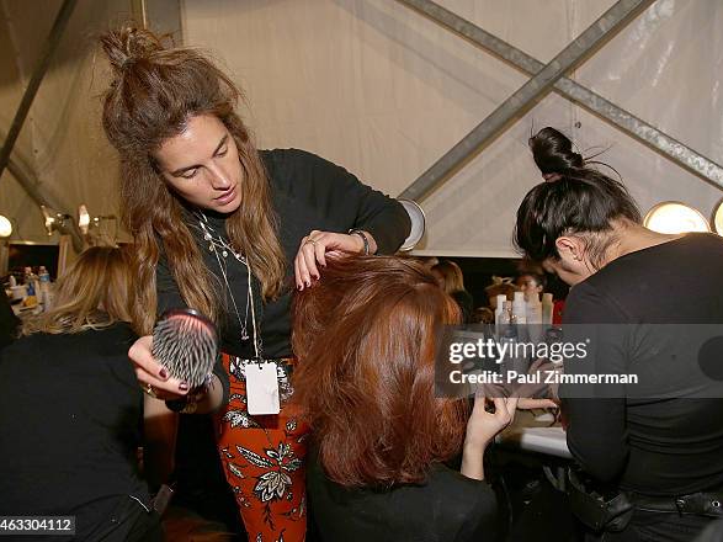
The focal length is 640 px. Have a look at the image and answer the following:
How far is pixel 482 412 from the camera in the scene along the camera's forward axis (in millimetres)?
1307

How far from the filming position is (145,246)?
4.62 feet

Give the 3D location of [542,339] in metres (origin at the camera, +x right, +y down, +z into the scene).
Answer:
(0.61, 0.23, 2.16)

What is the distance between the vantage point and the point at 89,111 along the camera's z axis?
4015mm

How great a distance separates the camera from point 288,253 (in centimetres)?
148

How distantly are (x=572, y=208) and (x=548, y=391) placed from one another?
2.38 ft

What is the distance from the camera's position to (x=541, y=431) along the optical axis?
1.78 m

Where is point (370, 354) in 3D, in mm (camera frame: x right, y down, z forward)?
(14, 137, 1056)

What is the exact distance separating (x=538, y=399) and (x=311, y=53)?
2098mm

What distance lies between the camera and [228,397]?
1.49 m

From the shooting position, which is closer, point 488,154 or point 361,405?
point 361,405

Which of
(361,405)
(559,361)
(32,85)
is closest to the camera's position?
(361,405)

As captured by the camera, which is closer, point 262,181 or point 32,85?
point 262,181

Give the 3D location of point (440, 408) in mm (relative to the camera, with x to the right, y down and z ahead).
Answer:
(134, 233, 1088)

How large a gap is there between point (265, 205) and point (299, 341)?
0.34 metres

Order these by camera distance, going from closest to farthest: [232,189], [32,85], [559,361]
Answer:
[232,189]
[559,361]
[32,85]

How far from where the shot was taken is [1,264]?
4.05 metres

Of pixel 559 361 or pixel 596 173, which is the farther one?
pixel 559 361

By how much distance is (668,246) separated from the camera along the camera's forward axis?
1137 millimetres

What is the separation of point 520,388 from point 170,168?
3.66ft

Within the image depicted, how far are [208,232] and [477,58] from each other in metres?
1.75

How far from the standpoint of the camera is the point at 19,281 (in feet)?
13.1

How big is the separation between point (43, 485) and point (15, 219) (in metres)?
3.71
